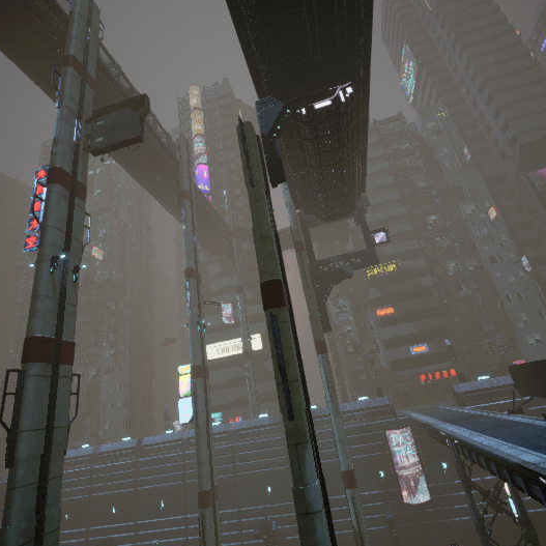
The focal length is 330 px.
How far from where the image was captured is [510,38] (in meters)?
56.3

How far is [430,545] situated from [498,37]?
7559 centimetres

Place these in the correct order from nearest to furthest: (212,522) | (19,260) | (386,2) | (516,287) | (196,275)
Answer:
(212,522)
(196,275)
(516,287)
(19,260)
(386,2)

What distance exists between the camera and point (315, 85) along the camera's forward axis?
15.8m

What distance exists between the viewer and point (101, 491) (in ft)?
129

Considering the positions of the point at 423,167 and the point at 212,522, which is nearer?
the point at 212,522

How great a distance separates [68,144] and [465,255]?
52.2m

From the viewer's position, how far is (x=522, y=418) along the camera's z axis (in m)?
19.7

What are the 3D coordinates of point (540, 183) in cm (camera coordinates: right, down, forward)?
(5203, -1745, 6415)

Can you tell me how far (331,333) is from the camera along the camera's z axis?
51486mm

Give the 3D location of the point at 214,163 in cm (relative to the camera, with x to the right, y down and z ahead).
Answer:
(-1191, -2260, 6724)

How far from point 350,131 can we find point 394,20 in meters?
80.3

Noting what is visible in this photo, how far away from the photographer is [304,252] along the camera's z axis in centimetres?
2955

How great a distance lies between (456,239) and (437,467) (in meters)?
31.7

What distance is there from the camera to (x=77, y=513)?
39252 millimetres

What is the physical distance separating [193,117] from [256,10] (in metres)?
65.3

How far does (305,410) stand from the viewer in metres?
11.4

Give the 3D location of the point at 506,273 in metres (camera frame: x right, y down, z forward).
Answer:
(34.04, -0.08, 48.52)

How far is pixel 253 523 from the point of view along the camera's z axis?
3466 centimetres

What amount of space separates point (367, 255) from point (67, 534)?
149 ft

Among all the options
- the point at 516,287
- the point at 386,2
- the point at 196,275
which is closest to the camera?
the point at 196,275

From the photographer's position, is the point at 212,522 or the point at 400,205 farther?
the point at 400,205

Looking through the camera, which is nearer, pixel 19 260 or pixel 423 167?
pixel 423 167
